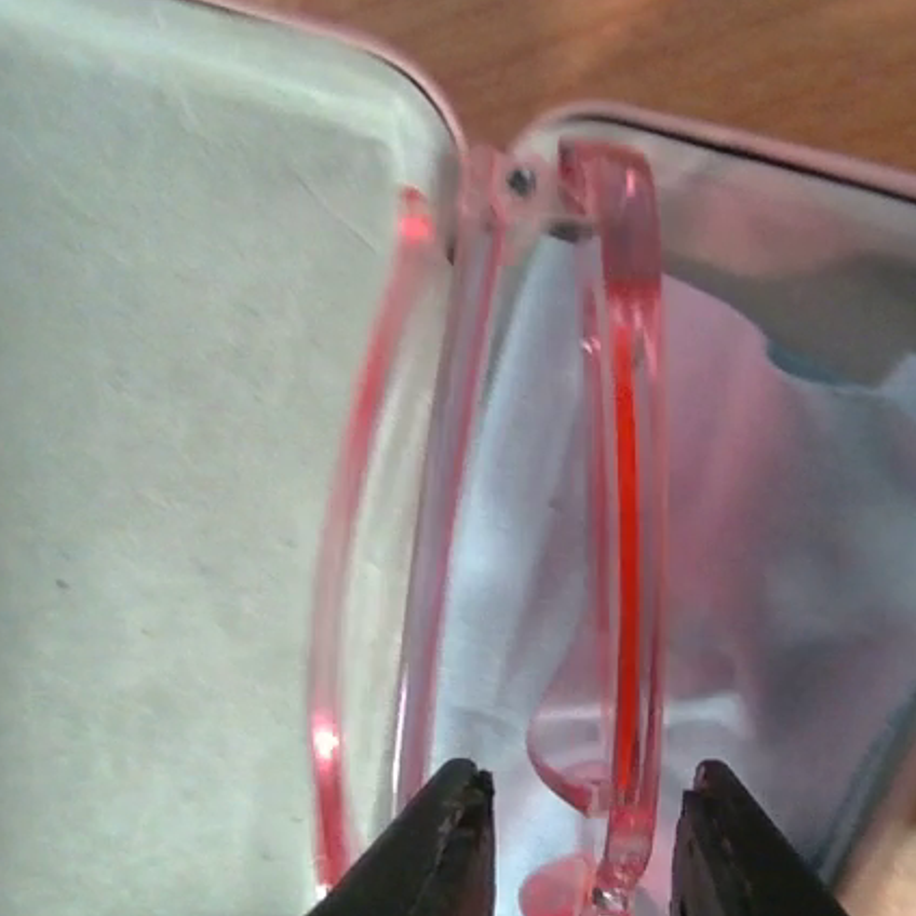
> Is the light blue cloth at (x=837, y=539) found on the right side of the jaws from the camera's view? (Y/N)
Y
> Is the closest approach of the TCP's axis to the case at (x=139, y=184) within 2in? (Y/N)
N
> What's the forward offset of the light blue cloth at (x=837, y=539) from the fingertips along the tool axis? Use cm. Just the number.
0.7
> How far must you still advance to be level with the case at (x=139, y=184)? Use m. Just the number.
0.051
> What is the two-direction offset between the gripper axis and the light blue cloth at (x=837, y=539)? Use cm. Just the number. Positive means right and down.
[2.6, -2.9]
